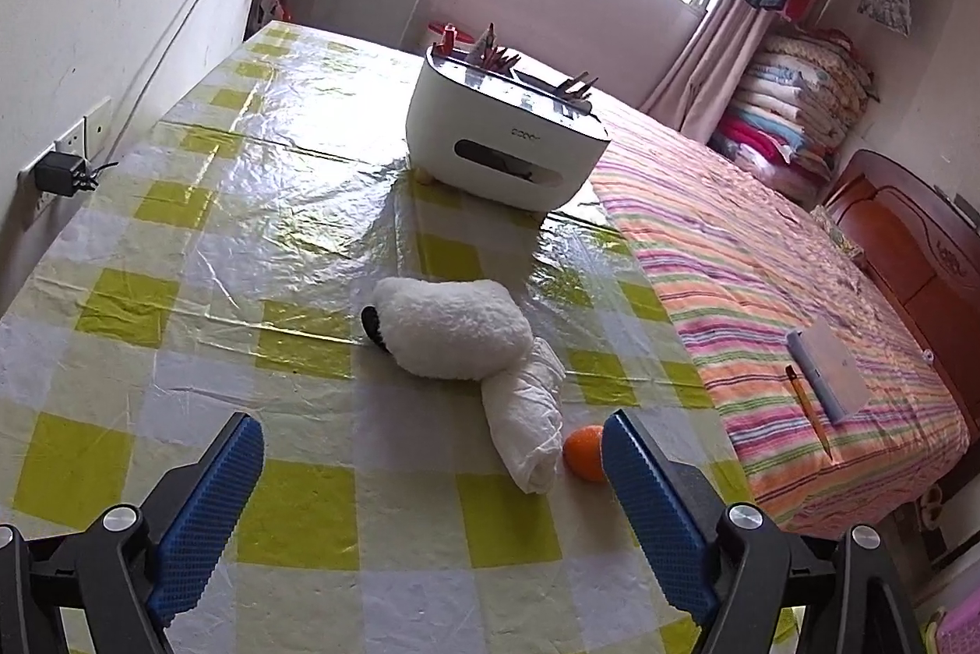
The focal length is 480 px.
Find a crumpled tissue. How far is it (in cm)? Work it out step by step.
Position in the image: (524, 415)
Endpoints: (485, 415), (562, 415)
Size in the image = 562 - 485 = 77 px
True size ≈ 4.5 cm
Distance = focal length × true size / size in the image = 480 × 4.5 / 77 = 28.1 cm
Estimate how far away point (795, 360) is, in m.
0.508
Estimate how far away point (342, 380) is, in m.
0.275
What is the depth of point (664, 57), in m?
2.447
